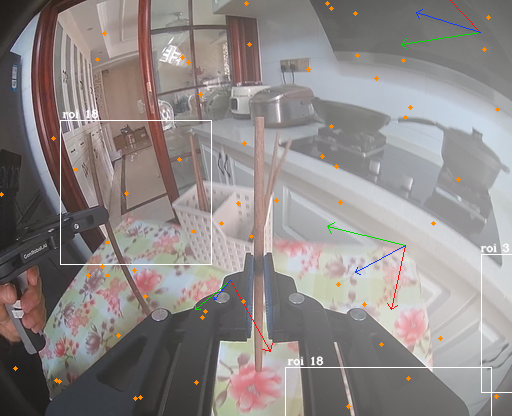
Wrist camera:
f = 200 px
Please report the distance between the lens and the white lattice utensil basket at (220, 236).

0.298 meters or so.

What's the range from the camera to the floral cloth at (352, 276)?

Approximately 0.334 meters.

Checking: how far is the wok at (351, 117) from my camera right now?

0.511 meters or so.

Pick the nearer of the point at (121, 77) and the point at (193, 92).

The point at (193, 92) is closest.

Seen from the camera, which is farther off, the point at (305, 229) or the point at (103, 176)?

The point at (103, 176) lies farther out.

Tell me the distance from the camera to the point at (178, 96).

Estimated at 1.131 meters.

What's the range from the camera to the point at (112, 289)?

It's about 0.324 meters away.

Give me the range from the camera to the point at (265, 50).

I'd estimate 1.079 meters.

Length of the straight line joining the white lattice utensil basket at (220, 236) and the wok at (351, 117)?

My estimate is 0.524 meters.

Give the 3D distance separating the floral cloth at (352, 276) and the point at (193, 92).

~1.446 meters

